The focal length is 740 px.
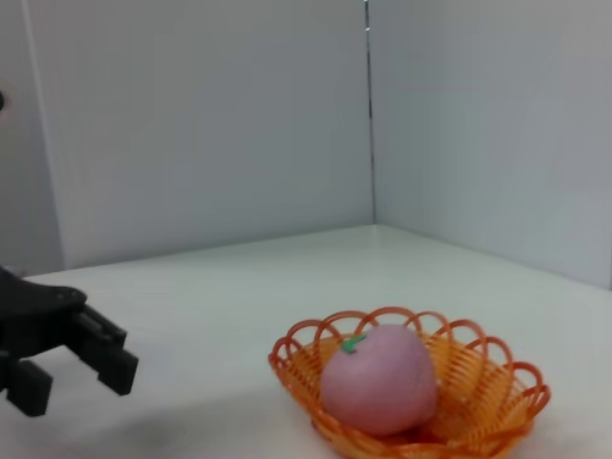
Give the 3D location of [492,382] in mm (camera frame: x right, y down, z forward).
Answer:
(103, 84, 403)

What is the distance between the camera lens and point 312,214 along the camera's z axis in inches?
37.92

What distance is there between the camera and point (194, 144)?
885 mm

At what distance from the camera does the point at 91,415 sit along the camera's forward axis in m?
0.465

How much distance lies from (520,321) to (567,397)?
0.140 meters

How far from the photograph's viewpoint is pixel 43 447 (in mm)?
429

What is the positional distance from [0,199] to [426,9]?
1.680 ft

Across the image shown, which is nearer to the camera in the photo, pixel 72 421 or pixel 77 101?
pixel 72 421

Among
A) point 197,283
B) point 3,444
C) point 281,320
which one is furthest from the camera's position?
point 197,283

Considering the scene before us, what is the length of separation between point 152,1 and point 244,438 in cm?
57.4

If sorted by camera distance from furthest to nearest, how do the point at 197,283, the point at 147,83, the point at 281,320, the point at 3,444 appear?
the point at 147,83, the point at 197,283, the point at 281,320, the point at 3,444

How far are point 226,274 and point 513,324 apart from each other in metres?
0.320

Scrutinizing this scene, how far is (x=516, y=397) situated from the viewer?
37.9 centimetres

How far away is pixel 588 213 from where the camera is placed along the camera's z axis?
0.659m

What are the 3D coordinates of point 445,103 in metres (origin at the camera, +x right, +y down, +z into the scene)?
(0.156, -0.142, 0.828)

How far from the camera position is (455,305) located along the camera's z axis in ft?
2.077

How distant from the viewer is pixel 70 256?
0.848 metres

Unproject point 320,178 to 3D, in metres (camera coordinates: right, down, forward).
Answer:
(0.019, -0.066, 0.960)

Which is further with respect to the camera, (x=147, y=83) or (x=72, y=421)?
(x=147, y=83)

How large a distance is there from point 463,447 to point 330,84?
0.683 m

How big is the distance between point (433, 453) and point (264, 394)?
0.575 feet

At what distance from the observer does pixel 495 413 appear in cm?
38.8

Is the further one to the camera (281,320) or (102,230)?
(102,230)
